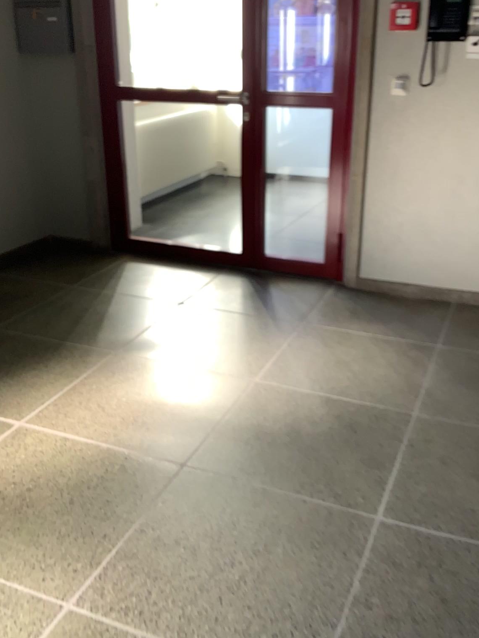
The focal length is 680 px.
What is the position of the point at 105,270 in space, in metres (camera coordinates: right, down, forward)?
(-0.86, -0.31, 4.36)

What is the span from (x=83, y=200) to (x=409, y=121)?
2276 mm

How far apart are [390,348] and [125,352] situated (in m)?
1.28

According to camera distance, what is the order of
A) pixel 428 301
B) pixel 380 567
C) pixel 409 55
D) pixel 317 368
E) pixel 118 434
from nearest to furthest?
pixel 380 567 → pixel 118 434 → pixel 317 368 → pixel 409 55 → pixel 428 301

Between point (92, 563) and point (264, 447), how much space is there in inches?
30.9

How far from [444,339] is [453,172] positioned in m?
0.91

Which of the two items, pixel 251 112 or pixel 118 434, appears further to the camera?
pixel 251 112

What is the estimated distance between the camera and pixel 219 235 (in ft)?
15.5

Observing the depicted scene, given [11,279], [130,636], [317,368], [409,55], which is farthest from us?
[11,279]

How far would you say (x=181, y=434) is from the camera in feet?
8.57

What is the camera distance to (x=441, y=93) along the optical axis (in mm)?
3488

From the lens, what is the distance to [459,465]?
2.43m

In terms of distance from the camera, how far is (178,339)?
11.0 feet

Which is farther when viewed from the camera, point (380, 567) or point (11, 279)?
point (11, 279)

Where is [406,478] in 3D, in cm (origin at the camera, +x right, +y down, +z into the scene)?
(57, 55, 236)

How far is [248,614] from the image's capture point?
1.83 metres

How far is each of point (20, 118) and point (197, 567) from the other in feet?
11.2

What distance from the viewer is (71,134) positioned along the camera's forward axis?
4.52 m

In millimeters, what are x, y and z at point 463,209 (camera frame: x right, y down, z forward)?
(1205, -588, 3657)

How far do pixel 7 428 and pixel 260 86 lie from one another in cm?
242

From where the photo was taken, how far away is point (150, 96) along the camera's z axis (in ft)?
14.6

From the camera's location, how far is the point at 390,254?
3912mm

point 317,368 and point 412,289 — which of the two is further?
point 412,289
